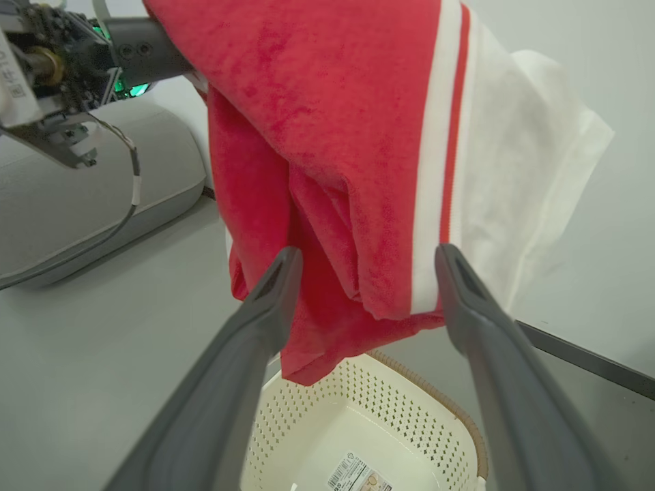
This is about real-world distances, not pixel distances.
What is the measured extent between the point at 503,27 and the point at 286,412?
563 mm

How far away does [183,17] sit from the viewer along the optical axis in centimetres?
10.6

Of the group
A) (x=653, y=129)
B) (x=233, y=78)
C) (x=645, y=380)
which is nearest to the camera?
(x=233, y=78)

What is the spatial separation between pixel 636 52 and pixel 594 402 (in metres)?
0.530

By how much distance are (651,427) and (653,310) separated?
0.728 feet

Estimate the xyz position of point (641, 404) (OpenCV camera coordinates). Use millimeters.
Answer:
(501, 256, 492)

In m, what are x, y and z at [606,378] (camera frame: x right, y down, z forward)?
(0.453, 0.218, 0.511)

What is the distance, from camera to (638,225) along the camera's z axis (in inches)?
15.07

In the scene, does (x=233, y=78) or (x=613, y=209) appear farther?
(x=613, y=209)

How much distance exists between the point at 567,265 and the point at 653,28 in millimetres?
301

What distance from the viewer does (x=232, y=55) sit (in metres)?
0.105

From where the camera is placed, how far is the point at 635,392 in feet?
1.608

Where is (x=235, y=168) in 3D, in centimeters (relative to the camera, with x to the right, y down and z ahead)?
(-3.4, -2.9, 12.9)

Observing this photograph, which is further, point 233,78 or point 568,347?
point 568,347

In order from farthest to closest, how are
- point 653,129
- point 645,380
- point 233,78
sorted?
point 645,380, point 653,129, point 233,78

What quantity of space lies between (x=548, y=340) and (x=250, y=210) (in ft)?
1.999

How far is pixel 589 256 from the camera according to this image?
1.448 ft

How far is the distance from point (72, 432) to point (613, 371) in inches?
32.41

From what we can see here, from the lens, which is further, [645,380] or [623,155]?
[645,380]

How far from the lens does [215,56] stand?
106 millimetres

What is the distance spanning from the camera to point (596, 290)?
0.457 m

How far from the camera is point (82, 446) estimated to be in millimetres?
476

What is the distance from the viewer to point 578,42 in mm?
343
